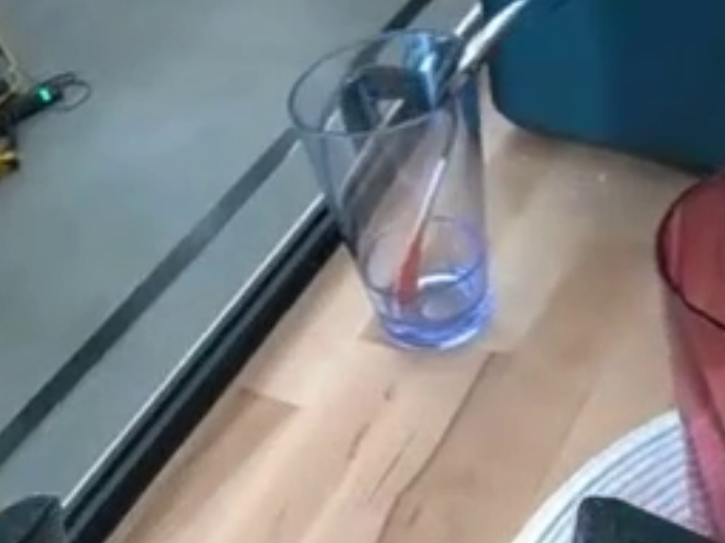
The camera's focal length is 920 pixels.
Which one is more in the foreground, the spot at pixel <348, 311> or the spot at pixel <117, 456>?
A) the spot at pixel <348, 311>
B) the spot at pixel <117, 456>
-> B)
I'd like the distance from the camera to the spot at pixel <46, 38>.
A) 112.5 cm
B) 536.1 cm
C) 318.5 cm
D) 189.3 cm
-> C)
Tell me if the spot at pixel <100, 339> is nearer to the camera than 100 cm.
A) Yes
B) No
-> B)
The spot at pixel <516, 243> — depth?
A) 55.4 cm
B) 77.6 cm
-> A)
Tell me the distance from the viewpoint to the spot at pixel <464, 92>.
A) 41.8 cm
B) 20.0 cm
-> A)
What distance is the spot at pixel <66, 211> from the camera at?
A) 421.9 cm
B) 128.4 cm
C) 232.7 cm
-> C)
